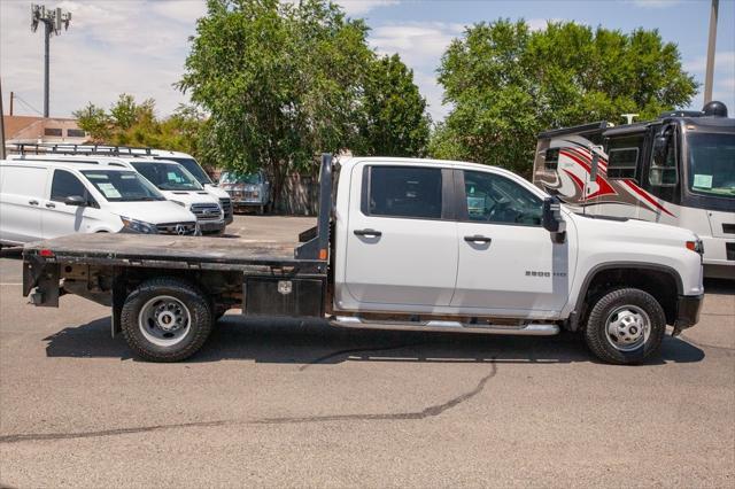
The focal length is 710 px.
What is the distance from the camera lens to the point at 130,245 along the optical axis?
723 centimetres

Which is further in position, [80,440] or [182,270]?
[182,270]

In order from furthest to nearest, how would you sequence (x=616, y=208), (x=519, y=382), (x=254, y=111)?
(x=254, y=111) → (x=616, y=208) → (x=519, y=382)

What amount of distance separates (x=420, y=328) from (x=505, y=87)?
2536 centimetres

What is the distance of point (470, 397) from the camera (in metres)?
5.96

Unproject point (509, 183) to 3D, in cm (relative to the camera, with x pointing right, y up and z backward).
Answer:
(139, 60, -698)

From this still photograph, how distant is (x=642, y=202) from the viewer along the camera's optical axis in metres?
12.5

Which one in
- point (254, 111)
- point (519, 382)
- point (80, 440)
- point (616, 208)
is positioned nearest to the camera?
point (80, 440)

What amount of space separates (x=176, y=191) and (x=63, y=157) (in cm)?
248

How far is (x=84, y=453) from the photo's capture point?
15.2 ft

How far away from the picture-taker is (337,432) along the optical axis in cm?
511

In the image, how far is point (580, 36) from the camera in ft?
104

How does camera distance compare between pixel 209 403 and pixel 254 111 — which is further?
pixel 254 111

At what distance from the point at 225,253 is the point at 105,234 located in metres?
2.14

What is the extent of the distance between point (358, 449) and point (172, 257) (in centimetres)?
282

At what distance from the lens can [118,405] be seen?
219 inches

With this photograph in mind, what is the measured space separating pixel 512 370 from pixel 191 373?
3.03 meters

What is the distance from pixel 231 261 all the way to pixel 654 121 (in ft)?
30.3

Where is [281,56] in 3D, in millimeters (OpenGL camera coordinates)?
(-3402, 7465, -28328)

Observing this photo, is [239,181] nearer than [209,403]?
No

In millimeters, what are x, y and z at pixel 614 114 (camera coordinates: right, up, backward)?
(10198, 5371, -29359)

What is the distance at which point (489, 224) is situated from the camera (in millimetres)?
6836

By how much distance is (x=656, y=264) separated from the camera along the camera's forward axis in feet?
22.8
